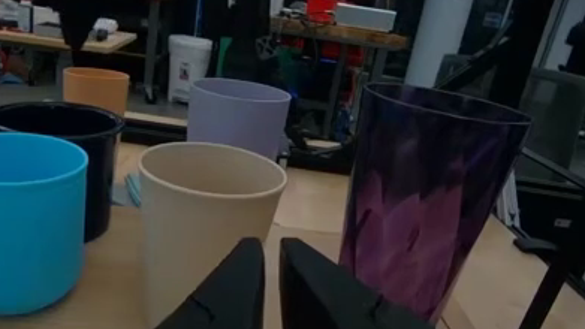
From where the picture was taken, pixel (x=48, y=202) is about 25.1 cm away.
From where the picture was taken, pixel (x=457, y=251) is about 28.4 cm away.
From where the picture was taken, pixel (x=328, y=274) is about 8.5 cm away.
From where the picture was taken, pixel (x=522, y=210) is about 75.9 cm away.
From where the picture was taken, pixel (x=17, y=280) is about 25.6 cm away.
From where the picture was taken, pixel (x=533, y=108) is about 171.9 cm away.
